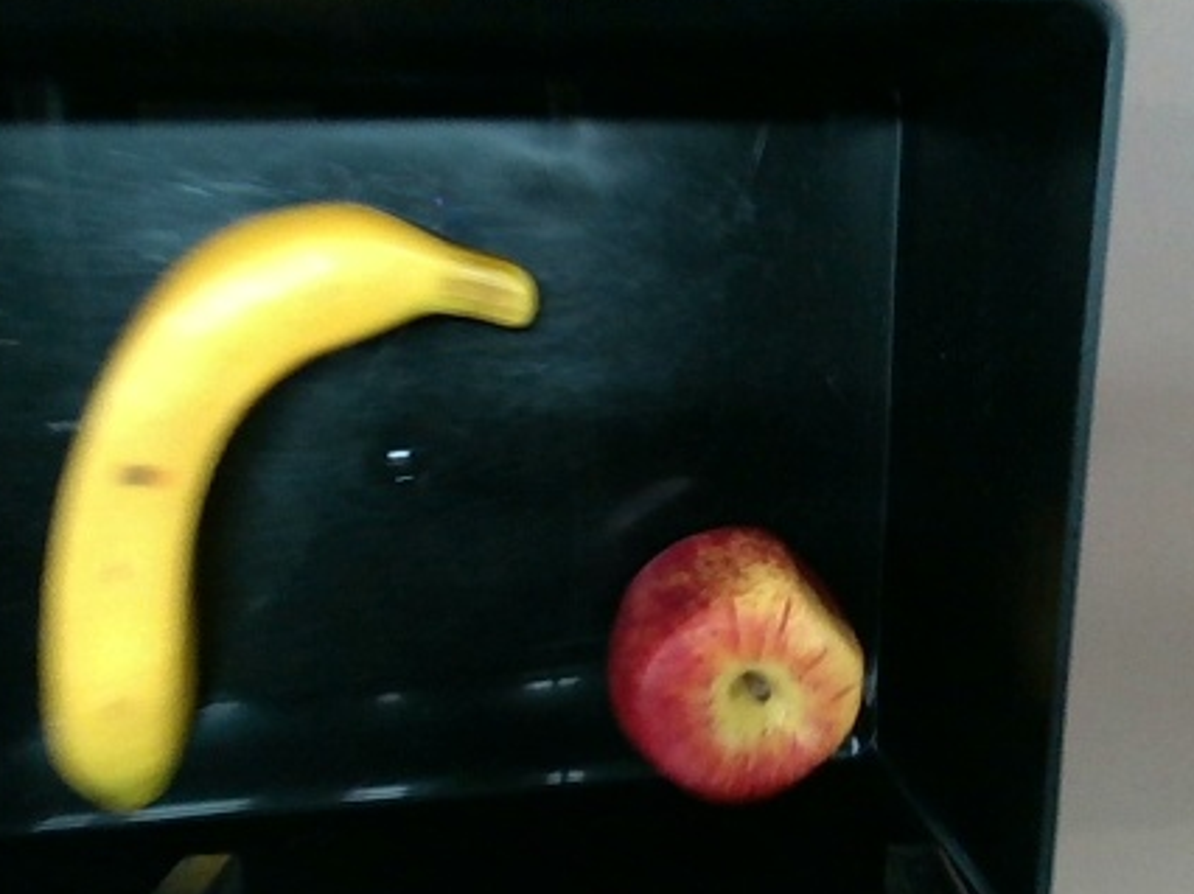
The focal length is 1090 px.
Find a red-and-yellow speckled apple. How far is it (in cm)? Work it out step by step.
Pixel: (732, 662)
Edges: (649, 565), (809, 770)
Size in the image = √((809 − 649)² + (770 − 565)²) = 260 px
Real size ≈ 7.1 cm
Distance from the camera = focal length × real size ÷ size in the image = 1090 × 7.1 ÷ 260 = 29.8 cm
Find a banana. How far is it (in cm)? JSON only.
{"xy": [290, 284], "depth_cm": 27.2}
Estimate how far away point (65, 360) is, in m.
0.300
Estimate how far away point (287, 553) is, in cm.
32.4
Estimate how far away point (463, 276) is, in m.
0.286
